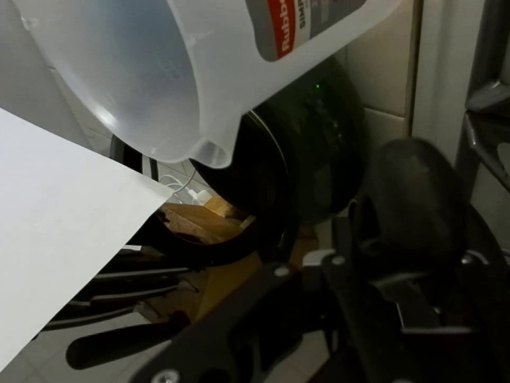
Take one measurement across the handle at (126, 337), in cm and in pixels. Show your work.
Physical span ≈ 2.7 cm
Opposite edges: (124, 328), (132, 354)
Span in pixels = √((132 - 124)² + (354 - 328)²) = 27 px
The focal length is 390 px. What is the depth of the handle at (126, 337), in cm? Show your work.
Distance from the camera = focal length · physical span / span in pixels = 390 · 2.7 / 27 = 39.0 cm
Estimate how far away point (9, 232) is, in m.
0.258
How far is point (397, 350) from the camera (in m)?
0.079
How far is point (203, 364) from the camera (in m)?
0.084
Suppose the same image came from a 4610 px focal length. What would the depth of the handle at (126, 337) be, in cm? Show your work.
Distance from the camera = focal length · physical span / span in pixels = 4610 · 2.7 / 27 = 461.0 cm
